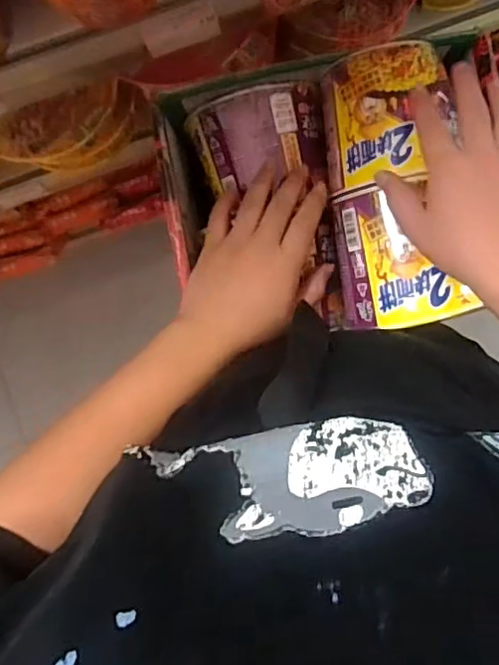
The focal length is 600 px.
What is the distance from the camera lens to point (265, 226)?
48.2cm

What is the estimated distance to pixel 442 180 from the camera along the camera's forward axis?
38.4 centimetres

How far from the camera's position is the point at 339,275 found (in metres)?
0.52

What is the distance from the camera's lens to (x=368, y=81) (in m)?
0.46

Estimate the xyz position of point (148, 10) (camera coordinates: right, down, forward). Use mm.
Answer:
(-87, -281, 501)

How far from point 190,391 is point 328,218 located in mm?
197

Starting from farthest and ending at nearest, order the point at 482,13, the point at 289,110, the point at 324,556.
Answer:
the point at 482,13
the point at 289,110
the point at 324,556

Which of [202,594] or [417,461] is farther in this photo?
[417,461]

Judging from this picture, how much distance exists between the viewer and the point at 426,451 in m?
0.28

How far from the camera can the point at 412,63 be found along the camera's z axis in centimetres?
44.8

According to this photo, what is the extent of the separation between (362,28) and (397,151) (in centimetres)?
28.3

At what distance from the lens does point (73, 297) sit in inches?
56.91

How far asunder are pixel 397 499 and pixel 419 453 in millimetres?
25

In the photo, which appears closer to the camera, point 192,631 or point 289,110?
point 192,631

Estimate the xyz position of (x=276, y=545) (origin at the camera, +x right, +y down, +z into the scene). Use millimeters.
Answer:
(13, 83, 256)

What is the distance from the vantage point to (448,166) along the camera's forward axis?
0.38 metres

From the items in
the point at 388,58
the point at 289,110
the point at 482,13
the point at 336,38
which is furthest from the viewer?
the point at 482,13

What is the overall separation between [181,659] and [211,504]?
0.251 ft

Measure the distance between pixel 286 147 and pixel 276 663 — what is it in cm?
40.8

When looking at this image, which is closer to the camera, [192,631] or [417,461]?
[192,631]

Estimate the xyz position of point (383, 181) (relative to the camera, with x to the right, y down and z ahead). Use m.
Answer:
(0.102, -0.116, 0.437)

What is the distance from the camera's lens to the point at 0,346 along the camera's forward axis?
57.40 inches

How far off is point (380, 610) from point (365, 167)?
338mm
